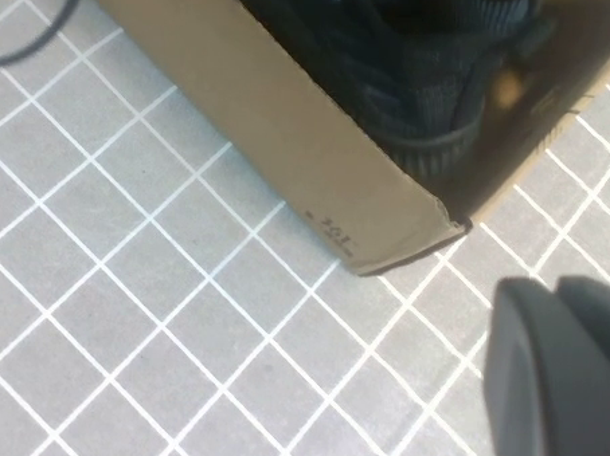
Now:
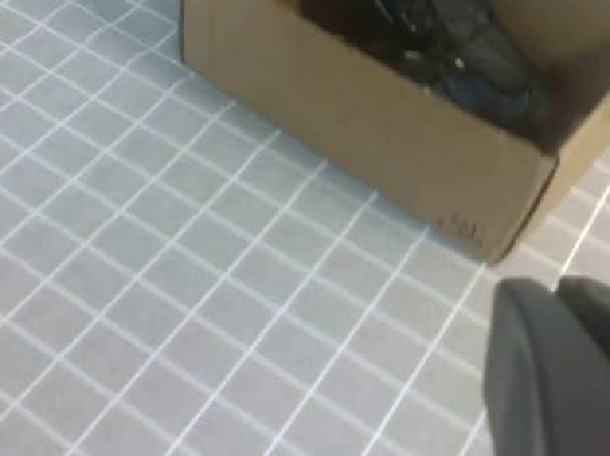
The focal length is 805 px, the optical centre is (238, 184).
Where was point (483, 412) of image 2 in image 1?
out of view
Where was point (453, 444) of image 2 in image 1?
out of view
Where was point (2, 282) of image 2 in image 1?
out of view
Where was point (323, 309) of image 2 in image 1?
[103, 316]
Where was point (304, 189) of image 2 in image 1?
[125, 134]
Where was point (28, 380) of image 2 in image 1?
out of view
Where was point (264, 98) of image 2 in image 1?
out of view
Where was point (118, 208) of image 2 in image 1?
out of view
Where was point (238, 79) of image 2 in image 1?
out of view
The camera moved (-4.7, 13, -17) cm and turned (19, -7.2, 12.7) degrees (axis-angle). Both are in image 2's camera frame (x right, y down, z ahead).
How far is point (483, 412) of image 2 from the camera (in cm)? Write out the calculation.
Same point in image 1: out of view, so can't triangulate
Depth ≈ 52.0 cm
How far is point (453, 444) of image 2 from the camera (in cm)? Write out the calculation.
Same point in image 1: out of view, so can't triangulate
Depth ≈ 50.5 cm
